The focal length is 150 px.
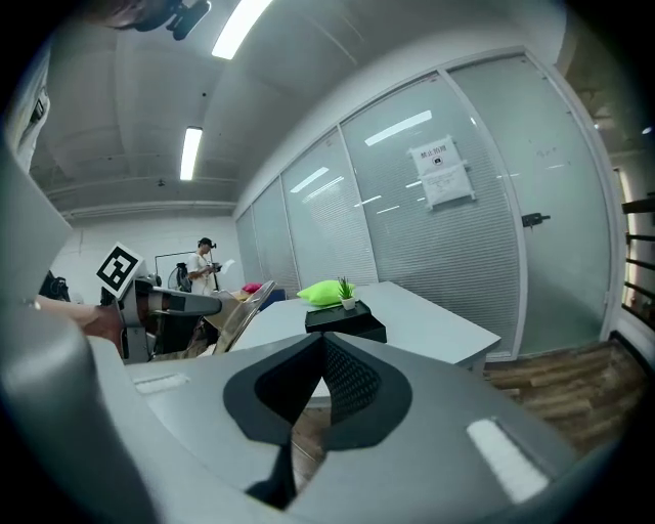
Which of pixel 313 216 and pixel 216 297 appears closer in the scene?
pixel 216 297

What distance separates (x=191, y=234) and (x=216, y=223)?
641 mm

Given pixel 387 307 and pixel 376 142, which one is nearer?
pixel 387 307

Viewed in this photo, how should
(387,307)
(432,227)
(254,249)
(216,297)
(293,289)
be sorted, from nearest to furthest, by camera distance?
(216,297), (387,307), (432,227), (293,289), (254,249)

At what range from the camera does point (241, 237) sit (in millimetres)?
3276

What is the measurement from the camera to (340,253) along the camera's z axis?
1494mm

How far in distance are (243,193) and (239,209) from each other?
36.3cm

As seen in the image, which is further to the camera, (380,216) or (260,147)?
(260,147)

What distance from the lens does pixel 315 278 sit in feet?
5.83

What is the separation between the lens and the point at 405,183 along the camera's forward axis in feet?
3.32

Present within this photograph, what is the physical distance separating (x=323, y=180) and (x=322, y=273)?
0.99m

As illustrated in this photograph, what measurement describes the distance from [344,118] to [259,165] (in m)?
1.82

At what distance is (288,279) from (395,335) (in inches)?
74.94

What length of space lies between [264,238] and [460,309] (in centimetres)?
266.7

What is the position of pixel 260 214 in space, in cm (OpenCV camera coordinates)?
(-114.5, -79.0, 249.2)

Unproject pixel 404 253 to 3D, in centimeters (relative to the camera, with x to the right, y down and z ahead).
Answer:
(59.1, -5.2, 110.4)

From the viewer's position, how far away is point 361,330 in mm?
513

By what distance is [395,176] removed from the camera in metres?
1.05

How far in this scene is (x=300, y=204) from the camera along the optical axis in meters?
1.79

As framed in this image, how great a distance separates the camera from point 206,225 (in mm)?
3089

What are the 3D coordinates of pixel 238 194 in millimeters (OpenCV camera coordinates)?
(-2006, -1490, 3108)

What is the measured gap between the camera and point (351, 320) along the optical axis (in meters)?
0.52

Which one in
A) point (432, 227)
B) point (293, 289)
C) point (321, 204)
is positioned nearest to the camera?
point (432, 227)
